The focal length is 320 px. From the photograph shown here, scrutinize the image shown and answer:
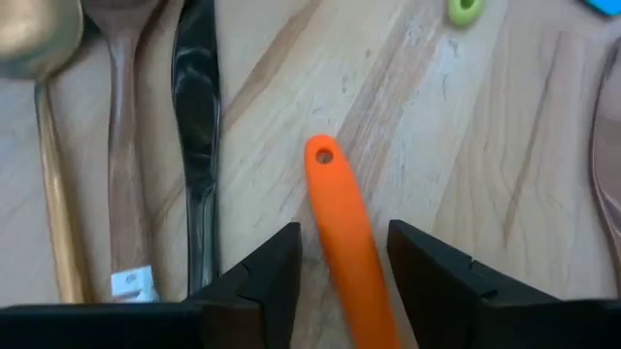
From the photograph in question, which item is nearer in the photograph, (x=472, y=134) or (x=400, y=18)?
(x=472, y=134)

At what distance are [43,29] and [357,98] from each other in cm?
10.4

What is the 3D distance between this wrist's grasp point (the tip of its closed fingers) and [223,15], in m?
0.088

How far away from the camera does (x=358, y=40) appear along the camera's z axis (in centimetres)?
10.5

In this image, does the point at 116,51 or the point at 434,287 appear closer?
the point at 434,287

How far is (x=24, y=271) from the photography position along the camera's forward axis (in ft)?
0.278

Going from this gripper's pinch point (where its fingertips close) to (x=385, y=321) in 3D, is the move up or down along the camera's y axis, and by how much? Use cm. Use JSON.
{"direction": "down", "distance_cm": 1.9}

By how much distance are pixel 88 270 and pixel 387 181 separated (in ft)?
0.279

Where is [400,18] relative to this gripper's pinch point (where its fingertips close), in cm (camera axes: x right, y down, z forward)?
(2.1, -7.7, 0.3)

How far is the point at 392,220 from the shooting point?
0.092 metres

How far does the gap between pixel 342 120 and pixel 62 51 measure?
0.095 meters

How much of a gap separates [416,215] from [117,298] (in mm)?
80

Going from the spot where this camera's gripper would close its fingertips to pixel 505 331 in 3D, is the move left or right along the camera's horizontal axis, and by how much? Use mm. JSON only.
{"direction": "right", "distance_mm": 20}

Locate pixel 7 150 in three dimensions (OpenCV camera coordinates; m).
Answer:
(-0.095, -0.009, 0.097)

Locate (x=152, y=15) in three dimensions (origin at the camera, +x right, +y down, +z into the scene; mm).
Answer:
(-58, -59, 113)

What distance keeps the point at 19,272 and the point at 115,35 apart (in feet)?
0.249

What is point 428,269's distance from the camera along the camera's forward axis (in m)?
0.071

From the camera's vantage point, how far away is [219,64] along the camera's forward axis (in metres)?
0.104

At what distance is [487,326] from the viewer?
0.054 meters

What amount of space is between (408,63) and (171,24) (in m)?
0.084

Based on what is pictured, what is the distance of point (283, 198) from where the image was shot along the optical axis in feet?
0.292

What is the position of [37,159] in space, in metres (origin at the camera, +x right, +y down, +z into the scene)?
(-0.084, -0.006, 0.095)

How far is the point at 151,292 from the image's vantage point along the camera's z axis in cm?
8.0

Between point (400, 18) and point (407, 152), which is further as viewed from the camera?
point (400, 18)

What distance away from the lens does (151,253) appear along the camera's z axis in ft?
0.281
